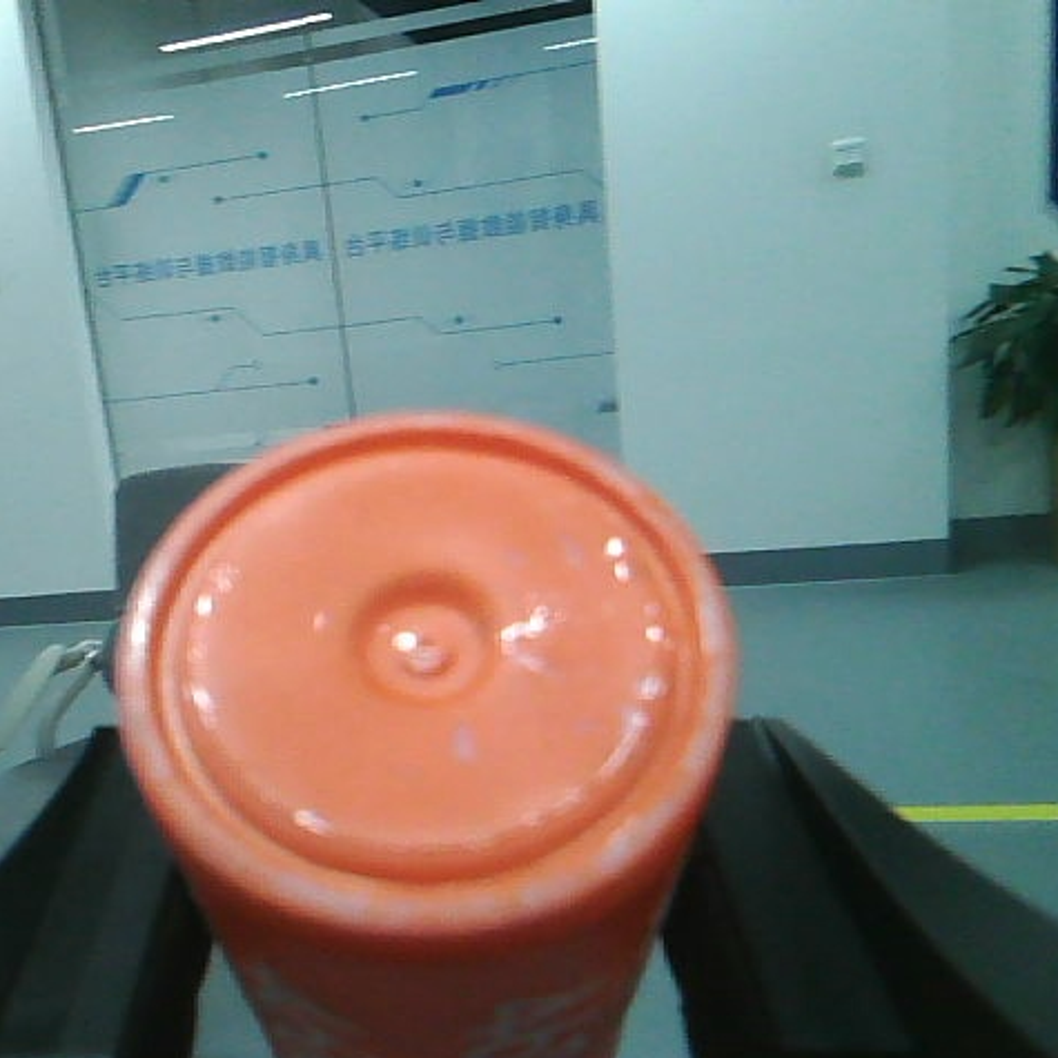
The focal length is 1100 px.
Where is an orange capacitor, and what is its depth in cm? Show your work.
Position in the image: (426, 658)
Endpoints: (123, 740), (722, 740)
Size in the image = 722 - 123 = 599 px
True size ~ 4.6 cm
Distance = focal length * true size / size in the image = 1100 * 4.6 / 599 = 8.4 cm
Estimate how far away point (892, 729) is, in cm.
235.1
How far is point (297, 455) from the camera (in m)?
0.103
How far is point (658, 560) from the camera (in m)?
0.093
